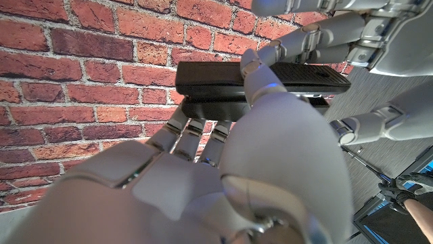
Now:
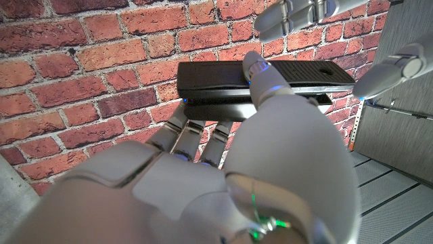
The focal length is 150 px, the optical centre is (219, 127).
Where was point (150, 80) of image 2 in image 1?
[130, 31]
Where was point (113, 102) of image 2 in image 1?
[74, 38]
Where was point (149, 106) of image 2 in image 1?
[121, 61]
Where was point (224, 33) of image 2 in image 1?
[227, 17]
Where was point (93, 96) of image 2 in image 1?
[44, 19]
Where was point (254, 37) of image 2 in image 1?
[253, 35]
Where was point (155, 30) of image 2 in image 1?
out of view
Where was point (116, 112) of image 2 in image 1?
[75, 52]
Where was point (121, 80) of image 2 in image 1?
[92, 15]
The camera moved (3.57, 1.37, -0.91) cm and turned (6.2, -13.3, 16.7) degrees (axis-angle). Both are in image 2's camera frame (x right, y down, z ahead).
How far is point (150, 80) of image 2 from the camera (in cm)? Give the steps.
Same point in image 1: (130, 31)
Lens distortion: small, but non-square pixels can throw off triangulation
Estimated depth ≈ 52.1 cm
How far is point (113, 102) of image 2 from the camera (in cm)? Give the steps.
Same point in image 1: (74, 38)
Lens distortion: small, but non-square pixels can throw off triangulation
Estimated depth ≈ 51.0 cm
